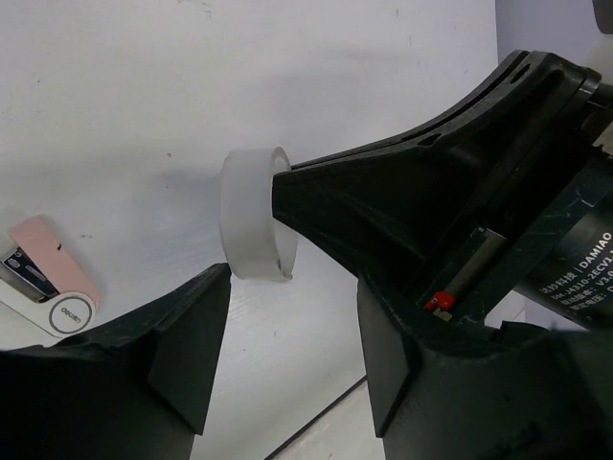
Question: depth of the surface at (264, 28)
Roughly is fine. Spell it out.
Answer: Thirty-one centimetres.

Question: how far away is the surface at (332, 110) from the surface at (434, 349)
Roughly is fine. Spell it out.
Answer: Thirty-four centimetres.

Question: Check the photo: how much farther is the surface at (223, 46) than the surface at (214, 356)? Roughly is fine. Spell it out.
Answer: Sixteen centimetres.

Question: Measure the surface at (223, 46) to the surface at (609, 307), straight line. Roughly is fine. Spell it out.
Answer: Twenty-nine centimetres.

Question: How far into the scene is the surface at (434, 349), counting from the camera? Roughly is fine. Spell it out.
Answer: Seven centimetres.

